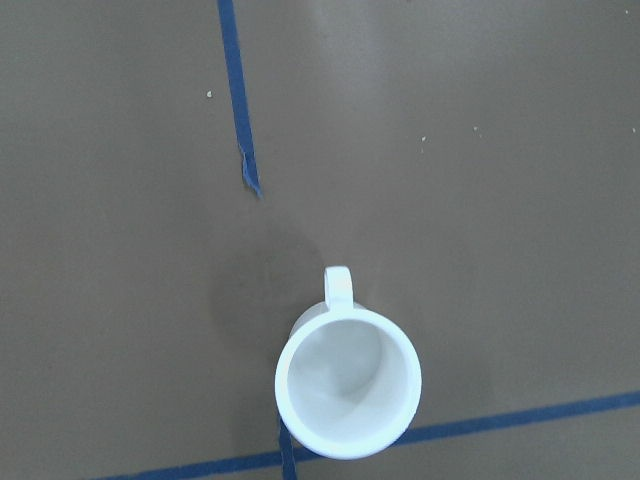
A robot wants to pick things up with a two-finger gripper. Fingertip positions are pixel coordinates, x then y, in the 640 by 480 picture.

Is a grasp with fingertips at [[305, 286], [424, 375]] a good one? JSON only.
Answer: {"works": true}

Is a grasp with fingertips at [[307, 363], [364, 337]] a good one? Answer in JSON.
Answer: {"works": false, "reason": "too_narrow"}

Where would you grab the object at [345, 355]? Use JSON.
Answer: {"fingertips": [[272, 378], [398, 322]]}

